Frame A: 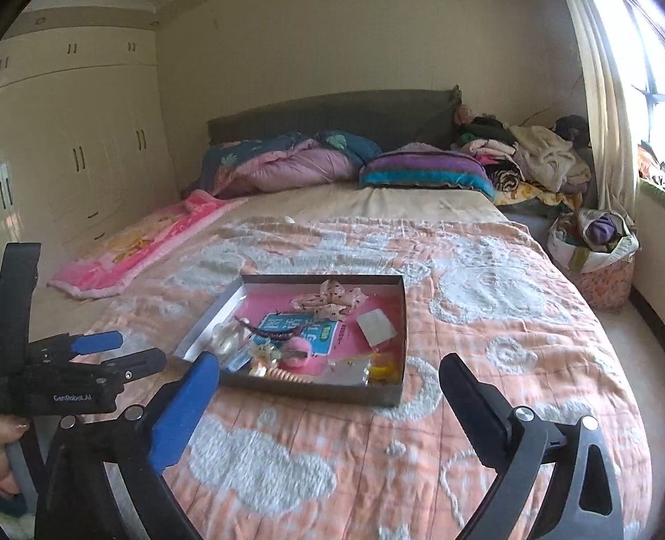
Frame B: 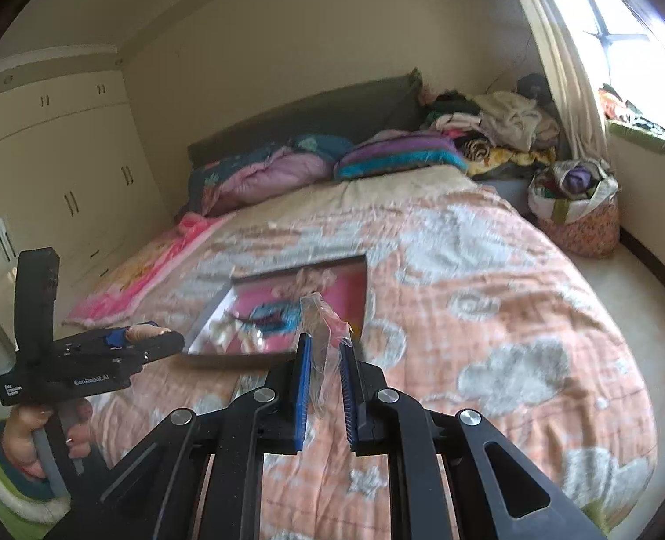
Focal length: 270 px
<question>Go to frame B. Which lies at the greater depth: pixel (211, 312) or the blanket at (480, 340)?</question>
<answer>pixel (211, 312)</answer>
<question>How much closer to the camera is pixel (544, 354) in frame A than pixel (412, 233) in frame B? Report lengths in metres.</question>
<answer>0.33 metres</answer>
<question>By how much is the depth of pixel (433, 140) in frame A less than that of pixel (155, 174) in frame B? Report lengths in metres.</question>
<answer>0.72 metres</answer>
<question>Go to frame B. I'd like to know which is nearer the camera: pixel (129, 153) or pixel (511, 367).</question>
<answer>pixel (511, 367)</answer>
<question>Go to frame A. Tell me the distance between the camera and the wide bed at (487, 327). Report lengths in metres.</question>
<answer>~0.35 metres</answer>
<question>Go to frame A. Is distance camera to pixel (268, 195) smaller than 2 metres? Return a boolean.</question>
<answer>true</answer>
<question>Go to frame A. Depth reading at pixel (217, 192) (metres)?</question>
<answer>~1.38 metres</answer>
